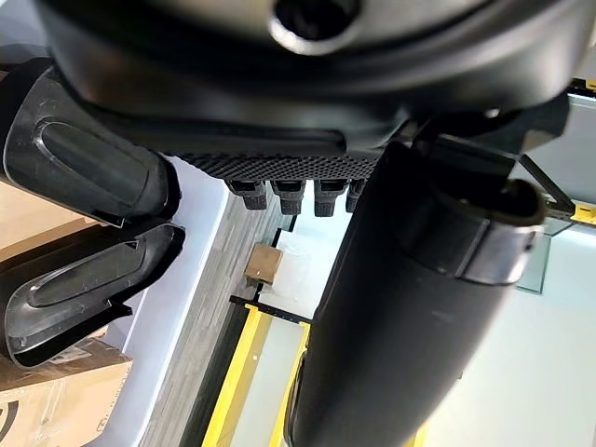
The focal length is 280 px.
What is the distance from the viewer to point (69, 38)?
1.70 inches

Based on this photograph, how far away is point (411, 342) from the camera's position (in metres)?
0.056

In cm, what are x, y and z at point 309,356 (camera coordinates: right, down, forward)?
(0.0, 3.1, 7.3)

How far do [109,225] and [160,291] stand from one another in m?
0.168

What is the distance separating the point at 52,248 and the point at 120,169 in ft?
0.410

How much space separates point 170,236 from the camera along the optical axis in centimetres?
50.7

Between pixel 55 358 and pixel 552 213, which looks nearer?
pixel 55 358

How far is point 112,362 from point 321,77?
56.0cm

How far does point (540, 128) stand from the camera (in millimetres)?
50

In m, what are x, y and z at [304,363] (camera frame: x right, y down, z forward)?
(-0.002, 0.034, 0.076)

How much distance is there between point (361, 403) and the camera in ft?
0.211

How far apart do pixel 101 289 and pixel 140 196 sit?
0.141 meters

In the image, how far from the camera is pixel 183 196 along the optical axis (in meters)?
0.539

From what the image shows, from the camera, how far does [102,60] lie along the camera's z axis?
4.5 centimetres

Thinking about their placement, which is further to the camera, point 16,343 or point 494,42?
point 16,343

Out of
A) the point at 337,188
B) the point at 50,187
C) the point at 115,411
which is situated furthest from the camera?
the point at 115,411

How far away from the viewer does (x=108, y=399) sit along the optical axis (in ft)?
1.475

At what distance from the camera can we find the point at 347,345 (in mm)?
61

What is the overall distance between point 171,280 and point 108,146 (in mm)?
268

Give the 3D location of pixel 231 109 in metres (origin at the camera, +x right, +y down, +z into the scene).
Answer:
(-0.015, -0.024, 0.052)

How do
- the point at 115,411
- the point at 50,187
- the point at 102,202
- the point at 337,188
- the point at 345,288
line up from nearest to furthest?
1. the point at 345,288
2. the point at 337,188
3. the point at 50,187
4. the point at 102,202
5. the point at 115,411

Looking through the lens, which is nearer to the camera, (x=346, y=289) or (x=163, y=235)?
(x=346, y=289)

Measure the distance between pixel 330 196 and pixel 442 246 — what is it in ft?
0.345
